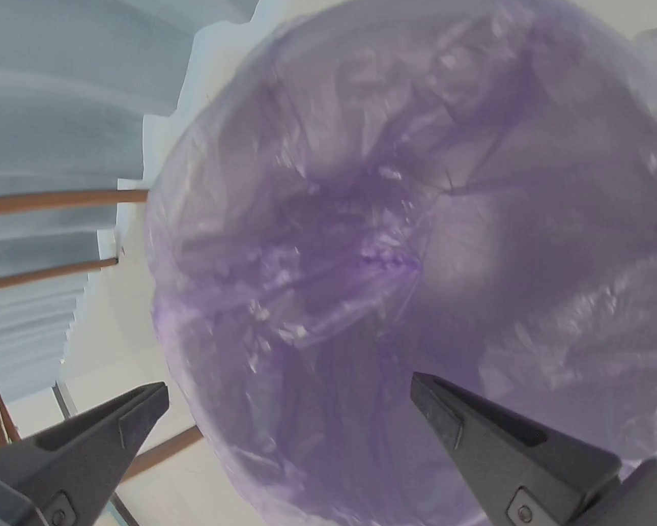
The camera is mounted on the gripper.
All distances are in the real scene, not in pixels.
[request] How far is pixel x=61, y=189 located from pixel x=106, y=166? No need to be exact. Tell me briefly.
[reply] distance from pixel x=61, y=189 to pixel x=106, y=166 is roughly 4 inches
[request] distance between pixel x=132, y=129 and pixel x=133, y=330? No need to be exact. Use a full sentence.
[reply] The vector from pixel x=132, y=129 to pixel x=133, y=330 has a length of 21 inches.
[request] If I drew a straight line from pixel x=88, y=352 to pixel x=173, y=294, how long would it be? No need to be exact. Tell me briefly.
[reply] Pixel x=88, y=352 and pixel x=173, y=294 are 53 inches apart.
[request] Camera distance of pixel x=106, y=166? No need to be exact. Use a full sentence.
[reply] From the look of it, pixel x=106, y=166 is 15 inches from the camera.
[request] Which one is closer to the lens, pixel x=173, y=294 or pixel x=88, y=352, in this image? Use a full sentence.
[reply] In the depth comparison of pixel x=173, y=294 and pixel x=88, y=352, the closer one is pixel x=173, y=294.
